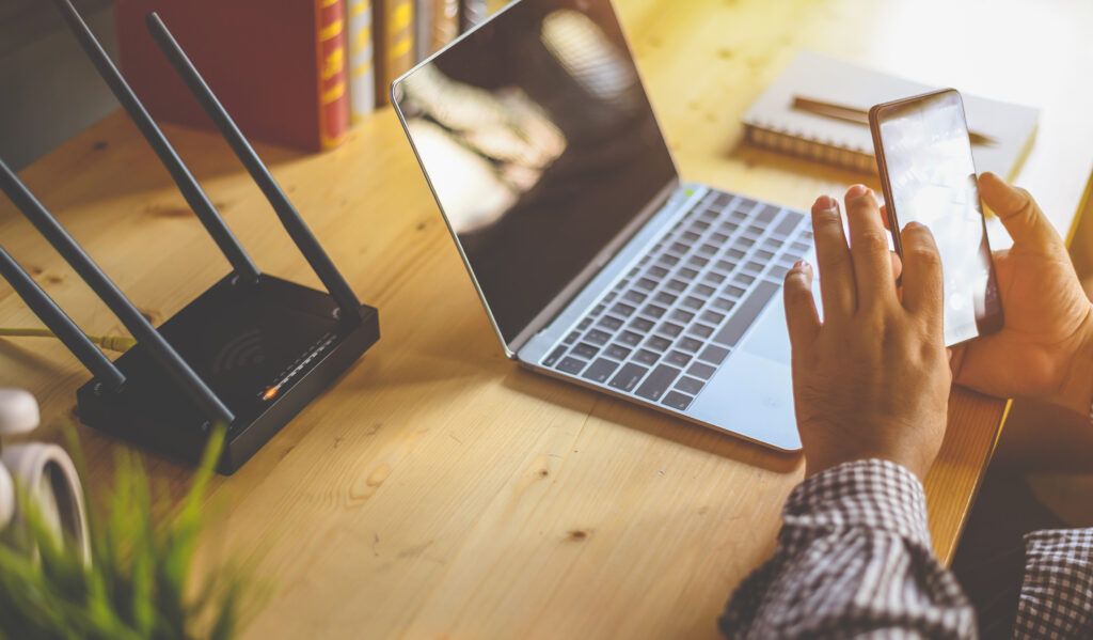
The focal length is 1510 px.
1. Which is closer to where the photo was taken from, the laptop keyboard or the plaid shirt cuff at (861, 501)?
the plaid shirt cuff
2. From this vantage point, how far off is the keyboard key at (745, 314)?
about 43.1 inches
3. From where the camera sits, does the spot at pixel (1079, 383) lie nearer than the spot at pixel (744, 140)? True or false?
true
